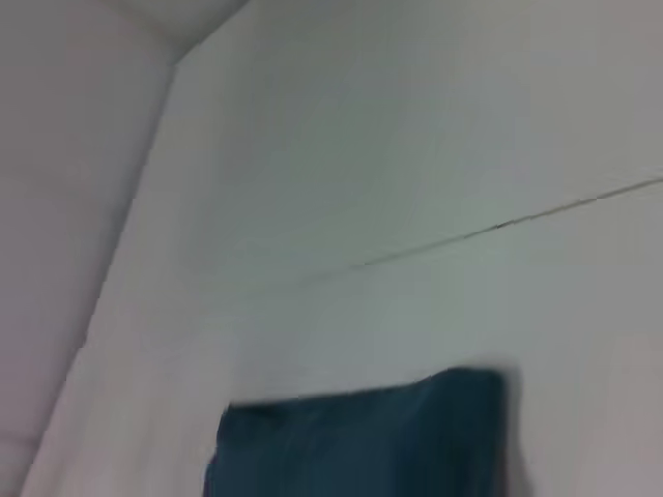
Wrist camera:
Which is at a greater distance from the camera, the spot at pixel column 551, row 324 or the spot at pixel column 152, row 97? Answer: The spot at pixel column 152, row 97.
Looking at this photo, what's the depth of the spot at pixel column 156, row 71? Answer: 113.1 centimeters.
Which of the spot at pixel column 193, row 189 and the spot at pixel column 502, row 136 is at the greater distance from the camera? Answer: The spot at pixel column 193, row 189.
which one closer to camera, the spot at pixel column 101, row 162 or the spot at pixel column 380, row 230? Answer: The spot at pixel column 380, row 230.
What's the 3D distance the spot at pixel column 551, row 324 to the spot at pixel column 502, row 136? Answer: 16.9 centimeters.
